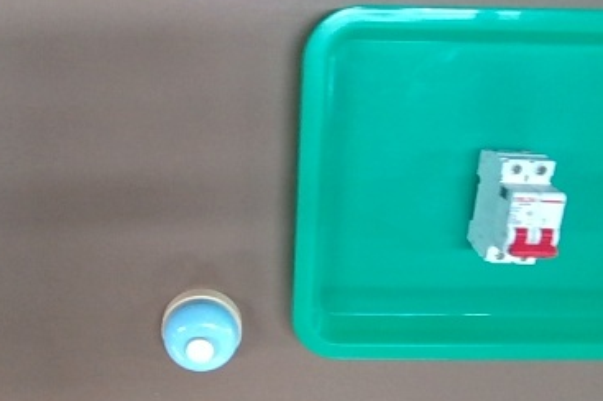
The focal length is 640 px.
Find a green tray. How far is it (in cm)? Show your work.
Location: (373, 301)
Endpoints: (529, 358), (531, 8)
Apparent size = sqrt((531 - 529)^2 + (358 - 8)^2) = 350 px
Physical size ≈ 26.4 cm
Depth = focal length * physical size / apparent size = 640 * 26.4 / 350 = 48.3 cm
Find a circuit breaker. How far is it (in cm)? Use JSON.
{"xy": [516, 207], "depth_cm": 41.9}
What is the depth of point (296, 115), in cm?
46.1
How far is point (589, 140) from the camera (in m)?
0.47
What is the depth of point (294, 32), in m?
0.44
